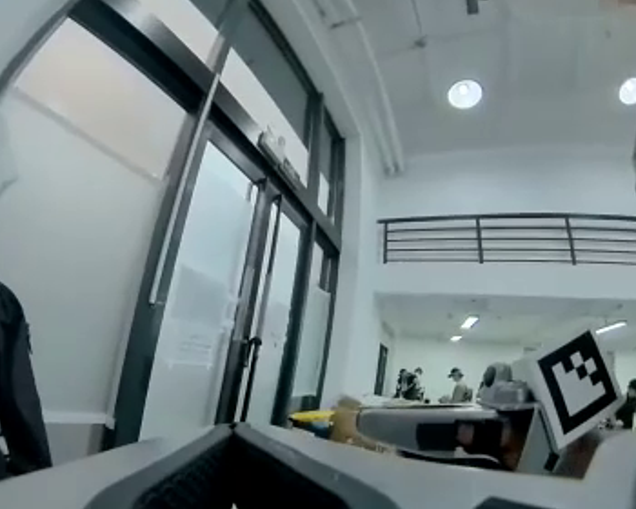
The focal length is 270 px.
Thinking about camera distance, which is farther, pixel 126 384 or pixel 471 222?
pixel 471 222

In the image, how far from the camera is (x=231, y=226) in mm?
1774

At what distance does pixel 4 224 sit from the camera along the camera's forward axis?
0.559 meters

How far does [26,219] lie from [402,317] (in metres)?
5.663

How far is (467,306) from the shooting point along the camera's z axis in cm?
462.1

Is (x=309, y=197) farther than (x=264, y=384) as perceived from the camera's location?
Yes

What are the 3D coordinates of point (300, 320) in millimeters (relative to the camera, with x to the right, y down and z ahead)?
(-148, 626, 2577)

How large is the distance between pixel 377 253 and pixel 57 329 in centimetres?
447.0

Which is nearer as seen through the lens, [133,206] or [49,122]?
[49,122]

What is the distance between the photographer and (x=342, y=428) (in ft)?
7.859

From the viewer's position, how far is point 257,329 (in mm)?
1872

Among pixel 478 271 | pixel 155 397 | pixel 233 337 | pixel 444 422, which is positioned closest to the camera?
pixel 444 422

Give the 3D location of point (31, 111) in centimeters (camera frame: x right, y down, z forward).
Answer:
(-104.8, -63.7, 65.0)

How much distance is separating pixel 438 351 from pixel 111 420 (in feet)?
18.888

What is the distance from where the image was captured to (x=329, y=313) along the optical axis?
345.7 cm

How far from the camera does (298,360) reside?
104.63 inches

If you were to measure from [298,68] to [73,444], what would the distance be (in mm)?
4169

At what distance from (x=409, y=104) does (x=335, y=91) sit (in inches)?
57.46

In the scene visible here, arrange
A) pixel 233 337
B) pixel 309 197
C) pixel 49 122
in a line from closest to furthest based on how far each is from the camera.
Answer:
pixel 49 122
pixel 233 337
pixel 309 197

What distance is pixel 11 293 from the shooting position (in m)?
0.333

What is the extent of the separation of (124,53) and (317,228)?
2.366m

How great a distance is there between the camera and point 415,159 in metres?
5.264

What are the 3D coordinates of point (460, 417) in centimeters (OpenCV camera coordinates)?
(10.4, 10.5, 17.0)
